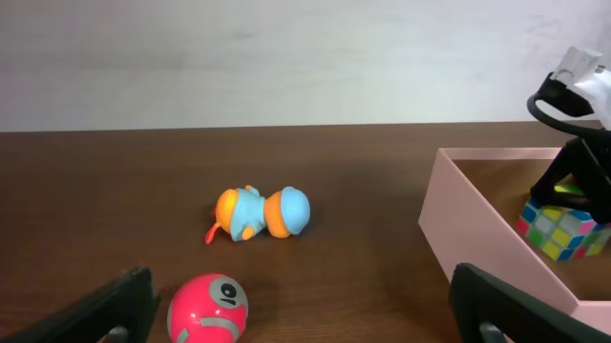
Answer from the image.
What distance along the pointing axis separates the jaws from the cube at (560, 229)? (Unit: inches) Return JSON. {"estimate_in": 7.2}
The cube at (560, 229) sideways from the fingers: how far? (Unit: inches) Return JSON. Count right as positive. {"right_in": 10.1}
